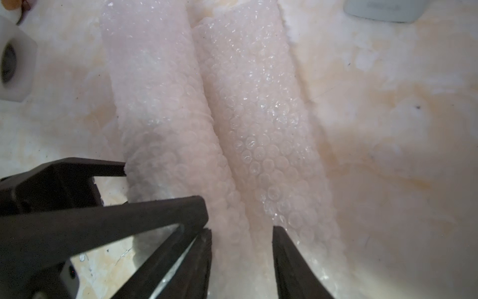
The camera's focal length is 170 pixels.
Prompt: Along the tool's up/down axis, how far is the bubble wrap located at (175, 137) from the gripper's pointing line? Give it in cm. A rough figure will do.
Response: up by 4

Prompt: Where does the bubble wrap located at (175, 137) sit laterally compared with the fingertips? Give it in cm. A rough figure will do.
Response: left by 4

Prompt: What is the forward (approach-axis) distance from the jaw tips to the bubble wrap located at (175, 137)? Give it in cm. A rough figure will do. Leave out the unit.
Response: 4

